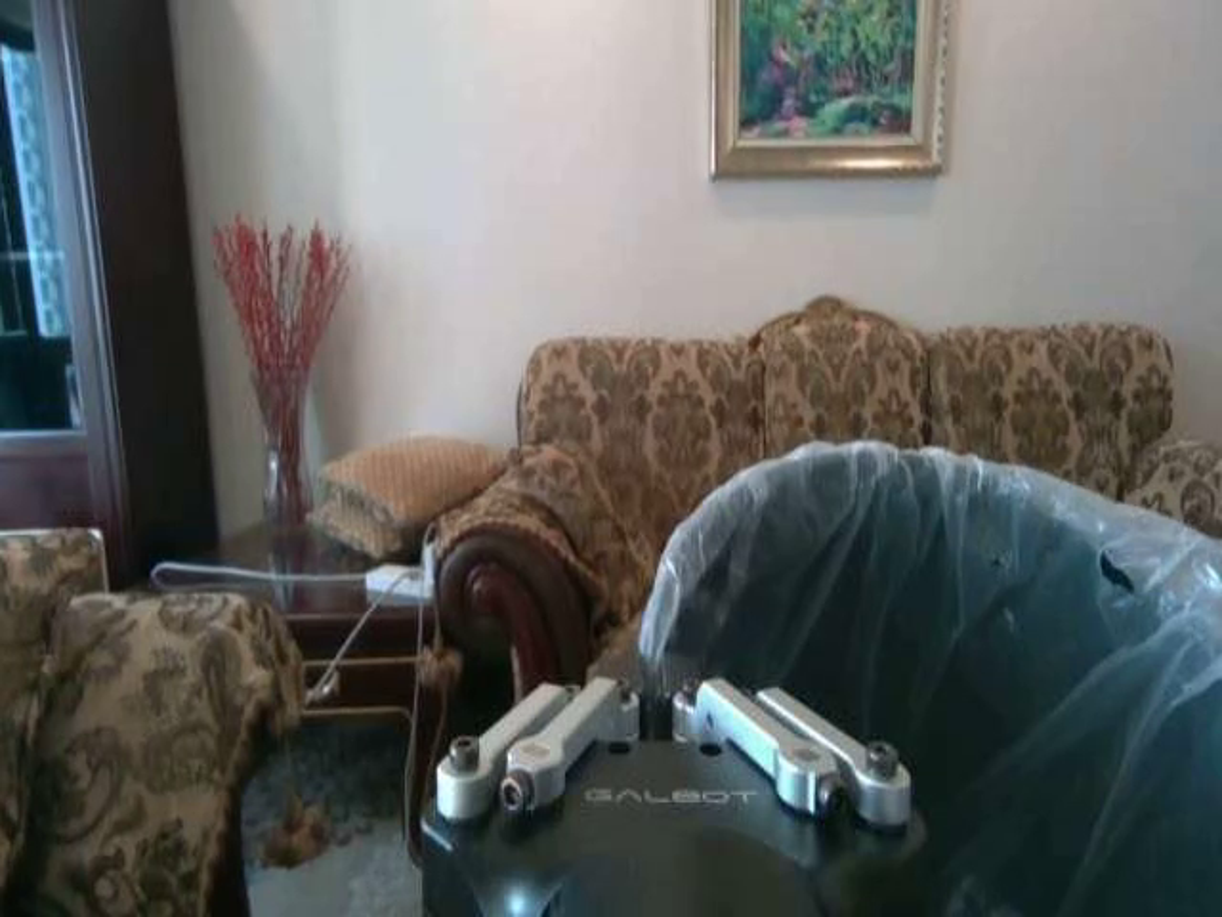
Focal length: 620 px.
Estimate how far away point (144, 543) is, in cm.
189.5
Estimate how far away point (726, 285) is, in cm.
217.9
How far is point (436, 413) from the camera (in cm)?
220.9
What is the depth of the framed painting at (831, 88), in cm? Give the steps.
Physical size ≈ 79.0 cm
Edges: (713, 88), (944, 88)
Size in the image = 944 - 713 = 231 px
Distance = focal length * physical size / size in the image = 620 * 79.0 / 231 = 212.0 cm
